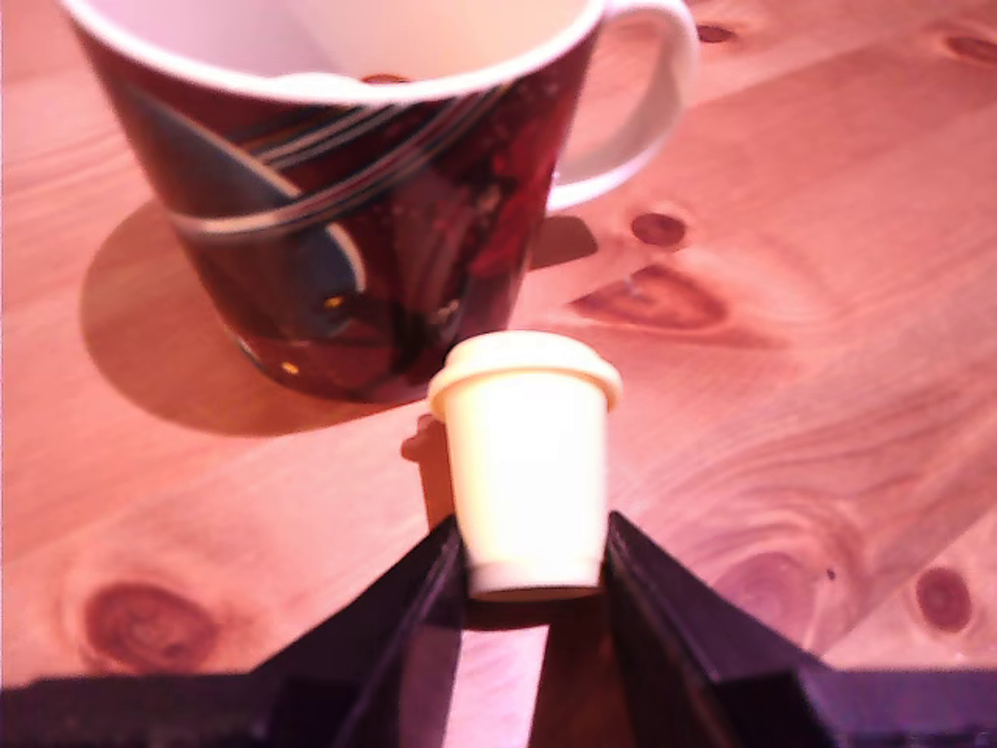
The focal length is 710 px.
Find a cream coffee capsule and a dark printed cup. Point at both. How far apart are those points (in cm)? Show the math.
Cream coffee capsule: pixel (525, 460), depth ≈ 11.7 cm
Dark printed cup: pixel (359, 234), depth ≈ 10.5 cm
Gap in the image plane ≈ 4.3 cm
Depth gap = 11.7 - 10.5 = 1.2 cm
Straight-line distance = √(gap in the image plane² + depth gap²) = √(4.3² + 1.2²) = 4.5 cm
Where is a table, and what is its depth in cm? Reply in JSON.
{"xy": [810, 390], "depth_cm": 16.6}
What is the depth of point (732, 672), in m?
0.078
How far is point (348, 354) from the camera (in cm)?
13.3
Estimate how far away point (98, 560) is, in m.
0.128
